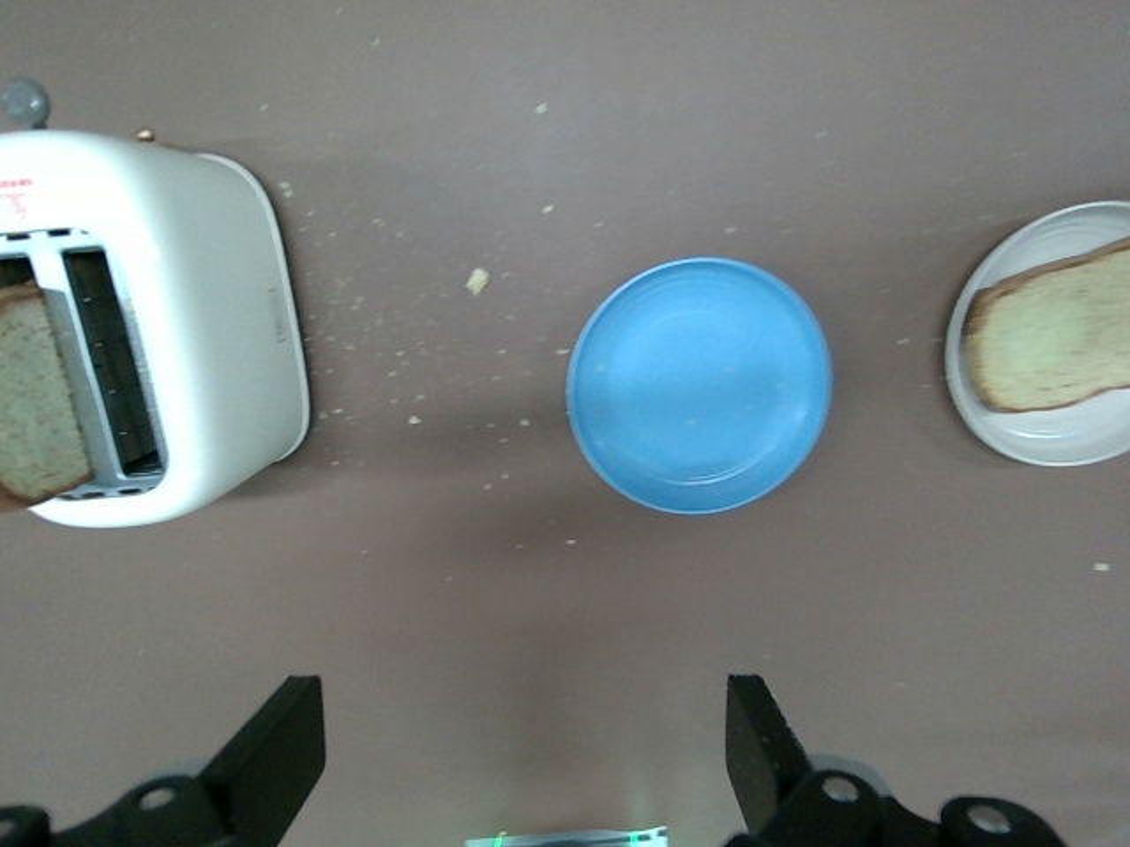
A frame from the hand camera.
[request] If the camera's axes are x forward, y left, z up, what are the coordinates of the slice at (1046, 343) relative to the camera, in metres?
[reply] 0.512, -0.359, 0.067
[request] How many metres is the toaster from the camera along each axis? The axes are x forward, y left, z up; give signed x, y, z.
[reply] 0.364, 0.226, 0.101
